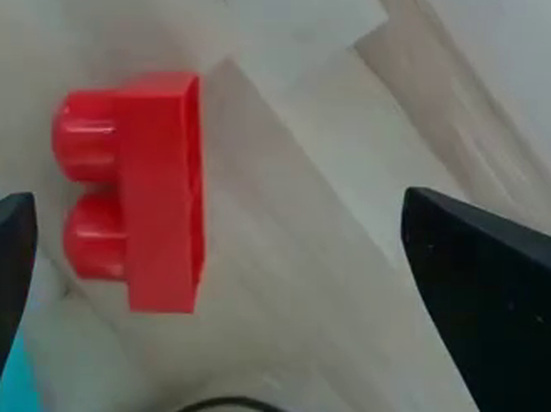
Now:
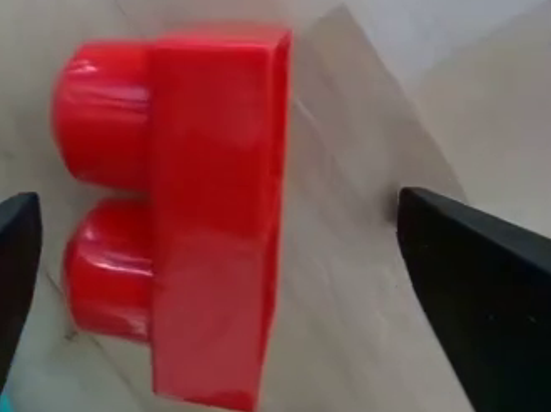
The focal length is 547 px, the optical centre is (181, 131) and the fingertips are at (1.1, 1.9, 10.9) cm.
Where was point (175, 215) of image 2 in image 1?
[135, 199]
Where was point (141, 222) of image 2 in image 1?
[115, 204]
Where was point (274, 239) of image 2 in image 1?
[198, 212]
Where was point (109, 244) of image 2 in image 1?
[94, 221]
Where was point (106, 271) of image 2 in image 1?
[92, 238]
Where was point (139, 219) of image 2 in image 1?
[111, 204]
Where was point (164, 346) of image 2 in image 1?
[134, 281]
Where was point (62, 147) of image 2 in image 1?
[60, 162]
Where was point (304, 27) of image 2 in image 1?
[206, 70]
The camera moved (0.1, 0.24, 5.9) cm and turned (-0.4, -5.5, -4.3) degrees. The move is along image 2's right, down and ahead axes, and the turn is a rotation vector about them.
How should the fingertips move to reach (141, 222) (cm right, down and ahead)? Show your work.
Same point in image 1: (115, 204)
Lens distortion: small
Without the rotation = (115, 204) rotated by (0.4, 5.5, 4.3) degrees = (163, 196)
Shift in y = 196 - 222 = -26 px
Pixels from centre = 196 - 131 = 65 px
Depth = (focal length * move down - pixels from centre * move ahead) / shift = (547 * 0.24 - 65 * 5.9) / (-26) = (131.28 - 383.5) / (-26) = -252.22 / (-26) = 9.7 cm
Right of the camera = (x - centre x) * depth / focal length = (141 - 181) * 9.7 / 547 = -0.7 cm
Down from the camera = (y - centre y) * depth / focal length = (222 - 131) * 9.7 / 547 = 1.6 cm
Offset = (right, down, depth) - fingertips = (-0.7, 1.6, 9.7) - (1.1, 1.9, 10.9) = (-1.8, -0.3, -1.2) cm
Between the fingers? yes
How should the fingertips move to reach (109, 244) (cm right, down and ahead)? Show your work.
Same point in image 1: (94, 221)
Lens distortion: small
Without the rotation = (94, 221) rotated by (0.4, 5.5, 4.3) degrees = (141, 211)
Shift in y = 211 - 244 = -33 px
Pixels from centre = 211 - 131 = 80 px
Depth = (focal length * move down - pixels from centre * move ahead) / shift = (547 * 0.24 - 80 * 5.9) / (-33) = (131.28 - 472) / (-33) = -340.72 / (-33) = 10.3 cm
Right of the camera = (x - centre x) * depth / focal length = (109 - 181) * 10.3 / 547 = -1.4 cm
Down from the camera = (y - centre y) * depth / focal length = (244 - 131) * 10.3 / 547 = 2.1 cm
Offset = (right, down, depth) - fingertips = (-1.4, 2.1, 10.3) - (1.1, 1.9, 10.9) = (-2.5, 0.2, -0.6) cm
Between the fingers? maybe
